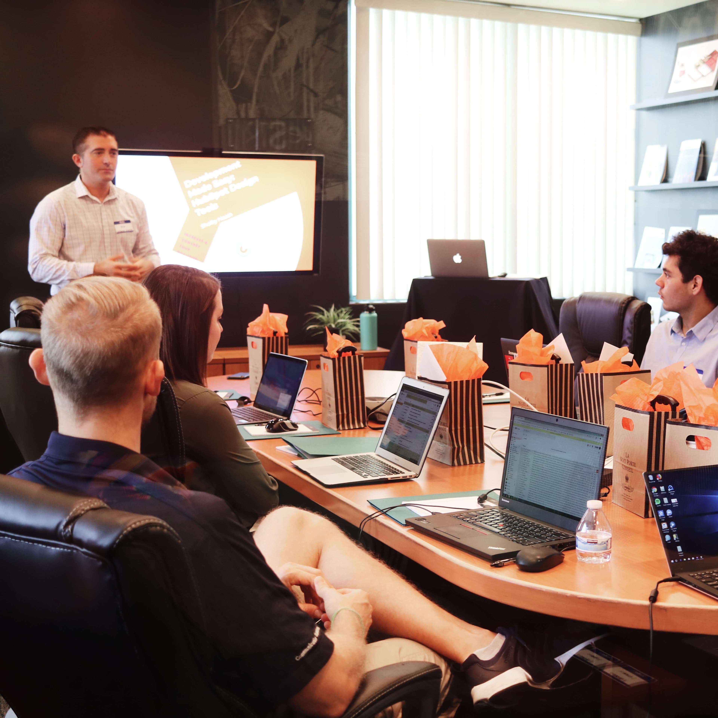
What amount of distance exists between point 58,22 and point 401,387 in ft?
12.1

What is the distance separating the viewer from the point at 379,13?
17.7 ft

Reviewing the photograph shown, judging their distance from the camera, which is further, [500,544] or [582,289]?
[582,289]

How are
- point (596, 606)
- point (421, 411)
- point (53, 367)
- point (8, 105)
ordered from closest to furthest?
point (53, 367) < point (596, 606) < point (421, 411) < point (8, 105)

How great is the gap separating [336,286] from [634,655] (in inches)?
165

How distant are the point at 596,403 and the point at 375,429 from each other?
77 cm

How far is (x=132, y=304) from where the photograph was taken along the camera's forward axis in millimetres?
1100

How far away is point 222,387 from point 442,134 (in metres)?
3.09

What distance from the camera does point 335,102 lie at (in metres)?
5.35

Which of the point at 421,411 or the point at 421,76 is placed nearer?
the point at 421,411

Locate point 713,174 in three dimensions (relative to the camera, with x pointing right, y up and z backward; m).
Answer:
(2.49, 1.30, -5.43)

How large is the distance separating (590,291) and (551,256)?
1202 millimetres

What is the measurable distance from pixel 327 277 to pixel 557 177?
206 centimetres

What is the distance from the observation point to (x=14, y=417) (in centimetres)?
218

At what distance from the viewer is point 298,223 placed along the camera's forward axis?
5.20 m

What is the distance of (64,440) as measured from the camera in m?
1.02

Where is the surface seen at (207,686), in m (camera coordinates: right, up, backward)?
(-0.17, -0.38, -0.89)

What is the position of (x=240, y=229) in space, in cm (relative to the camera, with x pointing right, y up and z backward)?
(-78, 85, -506)

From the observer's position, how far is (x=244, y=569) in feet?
3.43

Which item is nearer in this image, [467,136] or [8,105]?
[8,105]

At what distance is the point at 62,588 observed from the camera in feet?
2.63

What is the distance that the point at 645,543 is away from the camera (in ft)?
5.11

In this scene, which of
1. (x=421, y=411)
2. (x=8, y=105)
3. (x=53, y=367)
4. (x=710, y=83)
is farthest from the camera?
(x=710, y=83)
